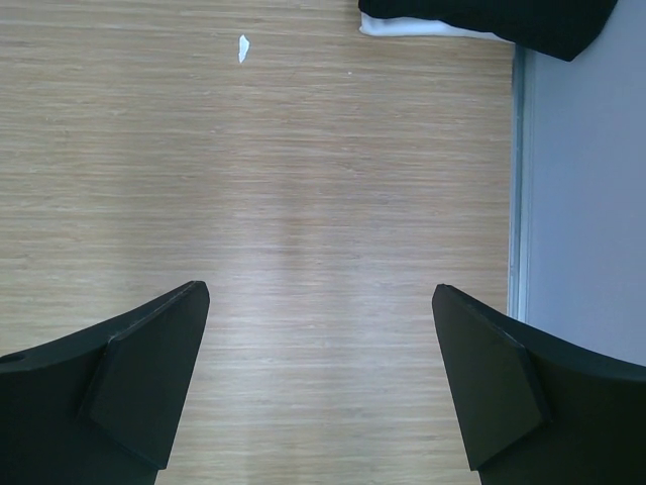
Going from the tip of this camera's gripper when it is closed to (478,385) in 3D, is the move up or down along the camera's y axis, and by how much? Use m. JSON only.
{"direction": "down", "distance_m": 0.020}

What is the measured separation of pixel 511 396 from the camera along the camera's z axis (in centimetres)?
8.7

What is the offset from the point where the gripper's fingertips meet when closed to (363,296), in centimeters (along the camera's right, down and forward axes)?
(4.6, 4.2, 28.7)

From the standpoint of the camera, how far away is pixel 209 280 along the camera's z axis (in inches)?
16.72

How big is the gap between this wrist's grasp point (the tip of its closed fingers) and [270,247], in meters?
0.28

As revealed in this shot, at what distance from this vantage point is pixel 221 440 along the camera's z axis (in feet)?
1.41

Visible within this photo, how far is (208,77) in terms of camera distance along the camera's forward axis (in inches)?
16.51

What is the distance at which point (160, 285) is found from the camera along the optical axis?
16.59 inches

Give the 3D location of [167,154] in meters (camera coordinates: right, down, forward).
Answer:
(-0.167, -0.093, 0.418)

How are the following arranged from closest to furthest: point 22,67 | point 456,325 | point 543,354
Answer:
point 543,354 < point 456,325 < point 22,67

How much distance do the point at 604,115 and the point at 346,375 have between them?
0.36 metres

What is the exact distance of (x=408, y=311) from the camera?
440mm

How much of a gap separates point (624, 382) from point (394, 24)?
43.2 cm

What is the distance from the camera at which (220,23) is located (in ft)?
1.37

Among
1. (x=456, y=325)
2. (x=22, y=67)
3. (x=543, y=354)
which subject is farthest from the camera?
(x=22, y=67)

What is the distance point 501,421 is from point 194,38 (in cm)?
45.3

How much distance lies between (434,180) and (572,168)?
14.0cm

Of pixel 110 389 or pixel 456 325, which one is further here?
pixel 456 325

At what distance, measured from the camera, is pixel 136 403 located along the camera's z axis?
0.10m

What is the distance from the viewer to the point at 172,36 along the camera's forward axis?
41.6 centimetres

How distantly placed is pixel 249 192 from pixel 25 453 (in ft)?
1.22

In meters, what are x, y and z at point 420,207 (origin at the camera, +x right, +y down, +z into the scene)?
(0.106, -0.038, 0.438)

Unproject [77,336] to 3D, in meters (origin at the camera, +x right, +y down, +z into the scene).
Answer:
(-0.057, 0.022, 0.090)

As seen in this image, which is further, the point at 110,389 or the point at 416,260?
the point at 416,260

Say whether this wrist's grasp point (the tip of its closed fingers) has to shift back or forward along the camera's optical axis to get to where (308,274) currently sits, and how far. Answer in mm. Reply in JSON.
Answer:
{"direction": "forward", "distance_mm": 282}

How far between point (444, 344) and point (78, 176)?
422mm
